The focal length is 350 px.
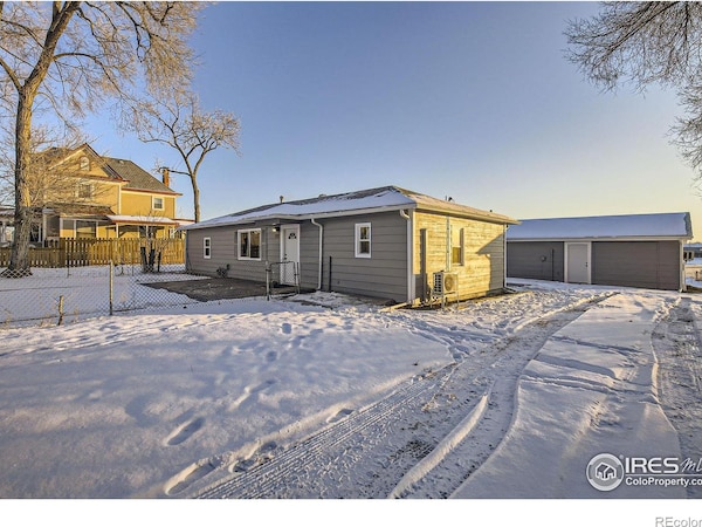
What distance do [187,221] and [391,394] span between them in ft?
97.7

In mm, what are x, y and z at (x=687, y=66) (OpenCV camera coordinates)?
(6625, -3877, 6724)

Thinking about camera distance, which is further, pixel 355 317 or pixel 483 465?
pixel 355 317

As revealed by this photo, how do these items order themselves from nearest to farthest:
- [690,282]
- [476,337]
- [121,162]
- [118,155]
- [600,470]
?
1. [600,470]
2. [476,337]
3. [690,282]
4. [118,155]
5. [121,162]

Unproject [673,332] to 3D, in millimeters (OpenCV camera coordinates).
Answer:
(5970, 1267, 6327)

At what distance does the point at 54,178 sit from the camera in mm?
19162

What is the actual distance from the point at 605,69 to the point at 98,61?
1642 cm

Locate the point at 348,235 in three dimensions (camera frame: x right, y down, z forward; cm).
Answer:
(-8, -82, 1040)

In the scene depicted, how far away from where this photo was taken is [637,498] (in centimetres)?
208

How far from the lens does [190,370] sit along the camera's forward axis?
4047 millimetres

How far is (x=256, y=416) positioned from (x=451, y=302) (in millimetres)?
8084

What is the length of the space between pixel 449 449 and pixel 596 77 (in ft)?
25.9

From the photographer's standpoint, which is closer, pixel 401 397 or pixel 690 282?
pixel 401 397

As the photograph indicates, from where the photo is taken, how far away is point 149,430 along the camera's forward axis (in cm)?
279

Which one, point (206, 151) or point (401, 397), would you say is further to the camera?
point (206, 151)

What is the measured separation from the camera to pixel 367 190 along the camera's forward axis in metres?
12.6

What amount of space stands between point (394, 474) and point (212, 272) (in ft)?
50.9

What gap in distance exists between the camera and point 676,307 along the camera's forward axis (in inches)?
368

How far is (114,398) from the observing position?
3271mm

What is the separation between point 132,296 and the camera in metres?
9.97

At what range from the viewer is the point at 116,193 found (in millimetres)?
27524

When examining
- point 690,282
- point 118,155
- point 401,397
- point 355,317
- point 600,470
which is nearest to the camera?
point 600,470

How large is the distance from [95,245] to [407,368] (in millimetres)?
22756
